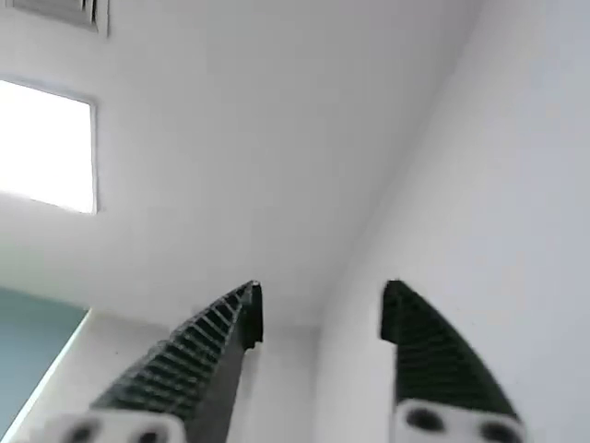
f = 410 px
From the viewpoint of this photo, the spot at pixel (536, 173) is 48.3 centimeters away.
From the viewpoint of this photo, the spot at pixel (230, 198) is 104.3 centimeters away.
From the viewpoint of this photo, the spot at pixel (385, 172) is 94.5 centimeters away.
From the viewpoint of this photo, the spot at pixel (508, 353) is 45.0 centimeters away.
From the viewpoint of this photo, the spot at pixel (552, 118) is 48.0 centimeters away.
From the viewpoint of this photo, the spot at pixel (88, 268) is 126.5 centimeters away.
